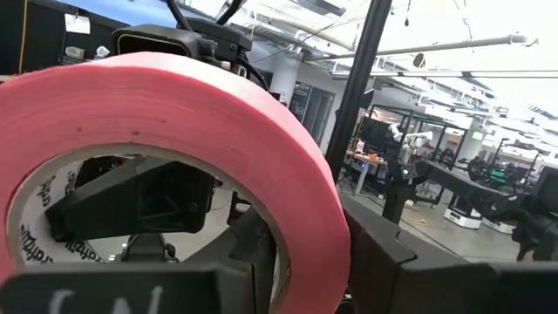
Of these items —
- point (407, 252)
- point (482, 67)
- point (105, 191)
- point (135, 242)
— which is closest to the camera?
point (407, 252)

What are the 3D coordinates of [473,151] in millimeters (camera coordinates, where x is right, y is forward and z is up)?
(3335, 4850, 145)

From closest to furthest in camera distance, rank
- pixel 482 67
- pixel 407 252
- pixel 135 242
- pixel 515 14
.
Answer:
pixel 407 252, pixel 135 242, pixel 515 14, pixel 482 67

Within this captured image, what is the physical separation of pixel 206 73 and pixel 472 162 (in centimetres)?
580.1

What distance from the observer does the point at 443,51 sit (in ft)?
15.474

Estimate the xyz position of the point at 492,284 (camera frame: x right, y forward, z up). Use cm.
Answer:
(2.7, 3.6, -1.6)

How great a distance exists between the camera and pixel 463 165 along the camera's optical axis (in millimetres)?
4866

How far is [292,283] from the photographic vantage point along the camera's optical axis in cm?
8.7

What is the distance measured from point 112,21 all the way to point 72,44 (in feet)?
2.218

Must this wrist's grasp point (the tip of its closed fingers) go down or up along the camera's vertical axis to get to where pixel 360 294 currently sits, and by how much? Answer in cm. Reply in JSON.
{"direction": "down", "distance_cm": 1.9}

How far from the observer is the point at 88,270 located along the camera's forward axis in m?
0.034

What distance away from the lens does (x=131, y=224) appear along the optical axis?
13.2 cm

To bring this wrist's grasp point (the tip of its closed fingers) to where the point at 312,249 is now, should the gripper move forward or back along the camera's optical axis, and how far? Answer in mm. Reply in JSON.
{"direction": "back", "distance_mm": 27}

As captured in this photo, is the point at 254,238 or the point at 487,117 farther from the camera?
the point at 487,117

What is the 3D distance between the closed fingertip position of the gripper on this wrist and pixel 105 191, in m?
0.082

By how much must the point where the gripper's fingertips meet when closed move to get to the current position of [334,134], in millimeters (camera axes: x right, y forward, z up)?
(107, 517, 74)

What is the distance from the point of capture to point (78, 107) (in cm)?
6.8

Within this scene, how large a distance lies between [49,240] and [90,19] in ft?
17.617

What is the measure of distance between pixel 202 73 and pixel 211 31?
0.188 metres

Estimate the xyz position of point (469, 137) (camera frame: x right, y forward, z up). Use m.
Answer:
(3.281, 4.882, 0.389)

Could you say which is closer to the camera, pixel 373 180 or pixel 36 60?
pixel 36 60

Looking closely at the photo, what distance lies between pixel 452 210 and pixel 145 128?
598.4cm

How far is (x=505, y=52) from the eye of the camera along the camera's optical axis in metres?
4.223

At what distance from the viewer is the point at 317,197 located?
7.8 cm

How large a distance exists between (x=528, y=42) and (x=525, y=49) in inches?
12.97

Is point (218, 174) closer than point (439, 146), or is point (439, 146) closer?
point (218, 174)

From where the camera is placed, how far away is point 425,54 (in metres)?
4.889
